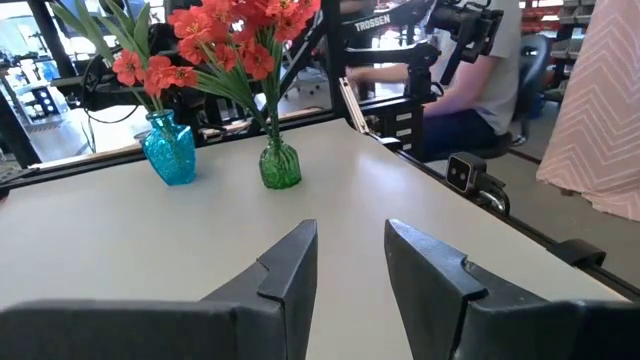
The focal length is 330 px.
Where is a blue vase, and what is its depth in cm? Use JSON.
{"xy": [167, 143], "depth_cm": 53.8}
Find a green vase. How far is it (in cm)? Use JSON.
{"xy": [278, 164], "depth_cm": 51.4}
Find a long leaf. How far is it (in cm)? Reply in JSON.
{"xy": [141, 31], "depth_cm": 42.3}
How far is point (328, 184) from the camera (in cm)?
52.4
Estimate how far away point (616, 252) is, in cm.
134.6
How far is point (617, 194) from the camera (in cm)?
161.9
